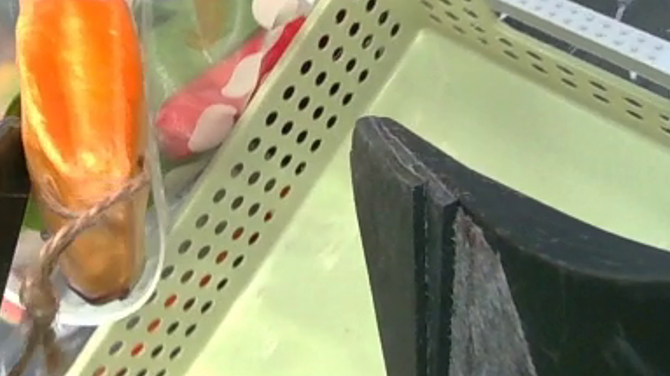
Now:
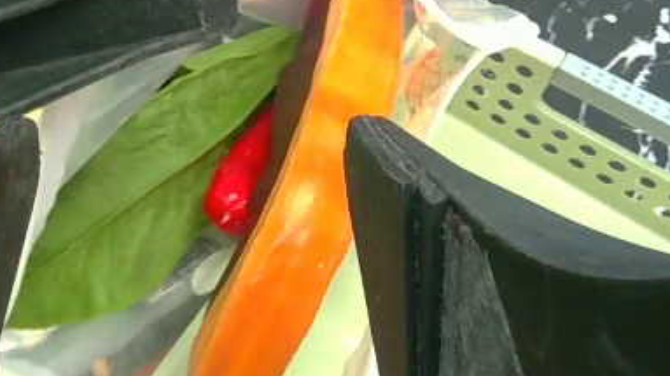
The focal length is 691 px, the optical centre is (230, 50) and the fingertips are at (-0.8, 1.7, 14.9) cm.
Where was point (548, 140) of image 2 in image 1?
[532, 61]
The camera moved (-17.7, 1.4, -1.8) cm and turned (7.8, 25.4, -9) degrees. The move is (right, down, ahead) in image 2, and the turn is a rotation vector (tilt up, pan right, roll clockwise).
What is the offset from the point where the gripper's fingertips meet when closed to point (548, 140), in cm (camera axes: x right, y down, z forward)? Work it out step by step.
Match in image 1: (532, 61)
Lens distortion: small
With the camera's turn undone = (532, 61) rotated by (-7.8, -25.4, 9) degrees = (199, 173)
Disparity in x = 199 - 548 = -349 px
Pixels from centre = 199 - 230 = -31 px
Depth = (focal length × move right - pixels from centre × move ahead) / disparity = (691 × (-17.7) - (-31) × (-1.8)) / (-349) = (-12230.7 - 55.8) / (-349) = -12286.5 / (-349) = 35.2 cm
Right of the camera ≈ 16.3 cm
Down from the camera ≈ 4.7 cm
From the fingertips = (right, down, depth) - fingertips = (16.3, 4.7, 35.2) - (-0.8, 1.7, 14.9) = (17.1, 3.0, 20.3) cm
If I closed now, would that point be between the fingertips? no
